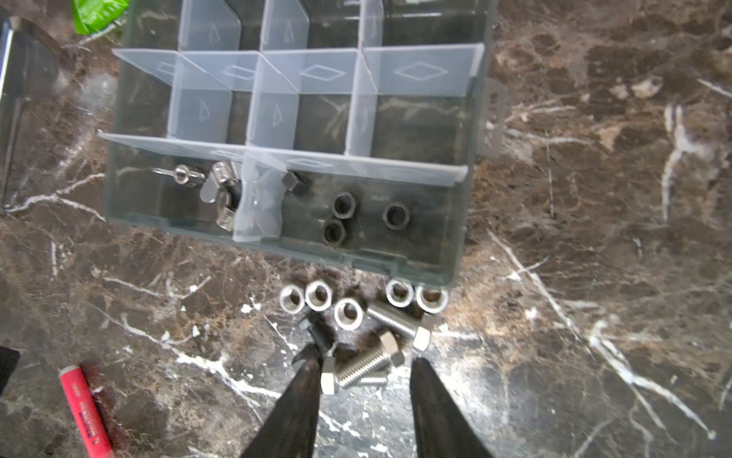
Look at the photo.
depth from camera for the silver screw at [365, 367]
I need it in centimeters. 18.7 cm
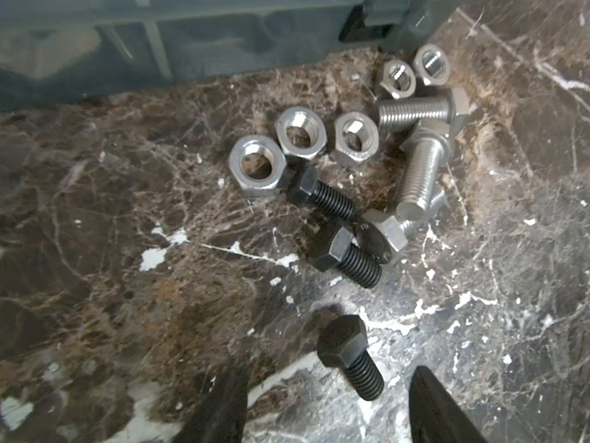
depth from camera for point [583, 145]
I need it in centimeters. 19.4 cm
